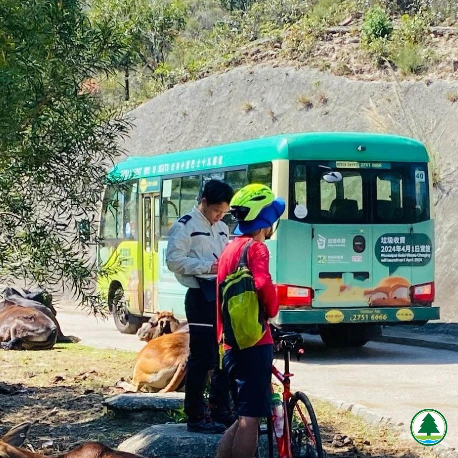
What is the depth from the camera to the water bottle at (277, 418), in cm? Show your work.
Opposite edges: (275, 393), (280, 437)
Actual span across the view ≈ 27.6 cm
Apparent span = sqrt((280 - 275)^2 + (437 - 393)^2) = 44 px
Focal length ≈ 950 px
Depth = focal length * actual span / apparent span = 950 * 27.6 / 44 = 595.9 cm
